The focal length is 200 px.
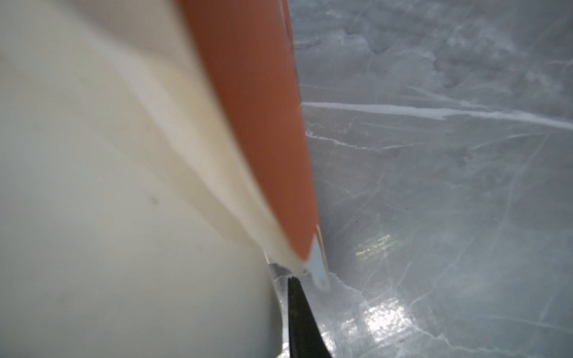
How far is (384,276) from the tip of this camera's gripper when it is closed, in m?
0.06

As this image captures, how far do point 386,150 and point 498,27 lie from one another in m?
0.08

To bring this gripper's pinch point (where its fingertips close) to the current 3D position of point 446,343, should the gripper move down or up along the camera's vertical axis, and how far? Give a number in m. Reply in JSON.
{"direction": "down", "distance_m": 0.032}

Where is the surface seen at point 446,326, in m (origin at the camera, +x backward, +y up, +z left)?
(-0.105, -0.075, -0.087)

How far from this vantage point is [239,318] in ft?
0.24

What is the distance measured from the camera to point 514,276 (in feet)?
0.33

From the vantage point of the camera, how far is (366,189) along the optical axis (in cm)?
11.2

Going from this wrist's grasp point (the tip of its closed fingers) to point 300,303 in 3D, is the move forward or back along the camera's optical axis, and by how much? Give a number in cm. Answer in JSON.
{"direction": "back", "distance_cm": 2.0}

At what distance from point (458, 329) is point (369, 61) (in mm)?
141

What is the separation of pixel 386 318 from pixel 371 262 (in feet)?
0.10

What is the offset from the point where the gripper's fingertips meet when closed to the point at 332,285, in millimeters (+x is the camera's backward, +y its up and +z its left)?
(-19, -9, -30)

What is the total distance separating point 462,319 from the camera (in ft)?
0.34

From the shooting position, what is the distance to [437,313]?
0.10 meters

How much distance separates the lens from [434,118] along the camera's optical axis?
0.11 meters

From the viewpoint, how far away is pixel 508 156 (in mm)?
103

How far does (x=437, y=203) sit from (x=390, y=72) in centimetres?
7.1

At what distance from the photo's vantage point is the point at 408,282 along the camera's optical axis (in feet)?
0.35

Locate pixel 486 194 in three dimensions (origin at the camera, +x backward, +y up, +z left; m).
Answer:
(-0.103, -0.010, -0.107)

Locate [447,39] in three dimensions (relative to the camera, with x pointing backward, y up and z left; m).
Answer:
(-0.108, 0.067, -0.090)

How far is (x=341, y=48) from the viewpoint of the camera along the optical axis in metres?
0.12

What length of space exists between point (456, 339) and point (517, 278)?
42mm

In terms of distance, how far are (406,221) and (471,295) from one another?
4.6cm
